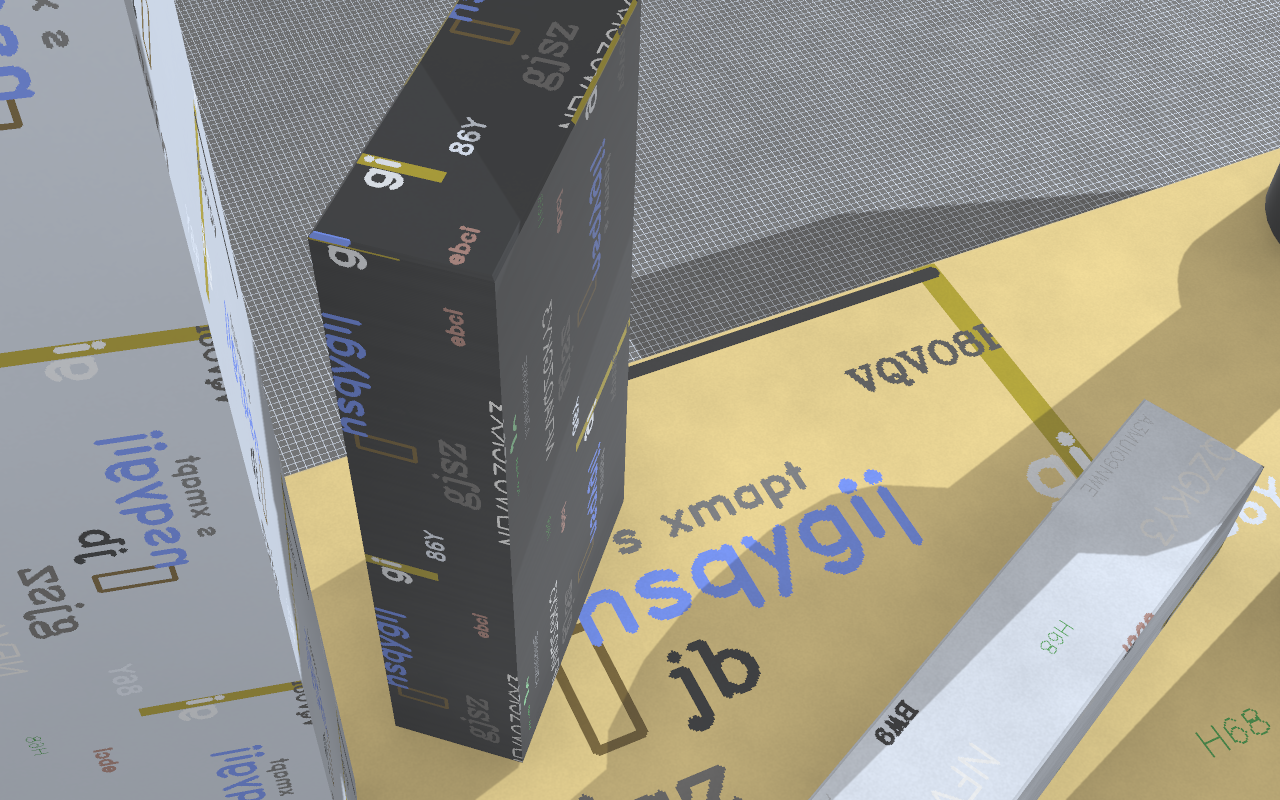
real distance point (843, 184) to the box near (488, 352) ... 1.6m
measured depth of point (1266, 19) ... 2.1m
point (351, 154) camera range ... 1.9m
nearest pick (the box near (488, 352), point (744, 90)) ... The box near (488, 352)
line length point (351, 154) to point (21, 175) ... 1.7m
